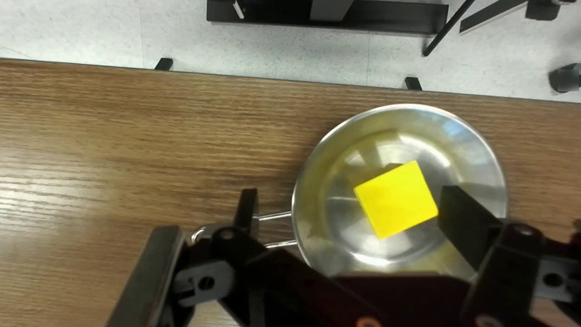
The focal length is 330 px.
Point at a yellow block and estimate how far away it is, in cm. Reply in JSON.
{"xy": [396, 199], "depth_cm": 21.1}
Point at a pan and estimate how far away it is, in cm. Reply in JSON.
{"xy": [472, 152], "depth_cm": 22.0}
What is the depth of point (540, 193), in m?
0.23
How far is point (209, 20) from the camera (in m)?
0.85
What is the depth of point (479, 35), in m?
0.89
